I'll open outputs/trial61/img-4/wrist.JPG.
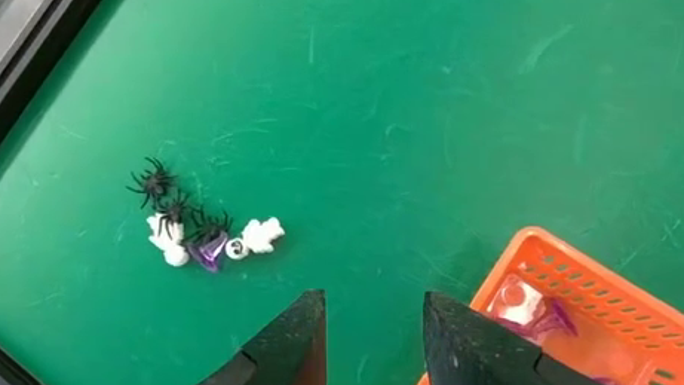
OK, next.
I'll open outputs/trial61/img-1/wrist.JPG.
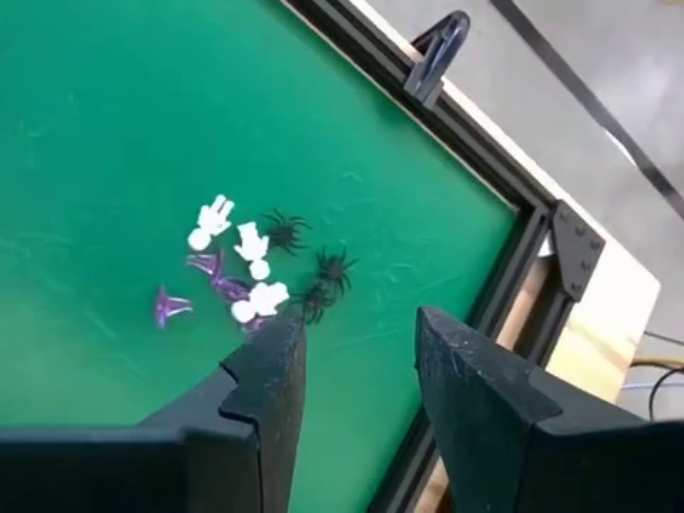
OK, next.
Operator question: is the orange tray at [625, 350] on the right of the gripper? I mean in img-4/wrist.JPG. Yes.
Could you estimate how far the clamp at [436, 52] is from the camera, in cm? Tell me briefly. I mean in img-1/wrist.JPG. It's about 32 cm away.
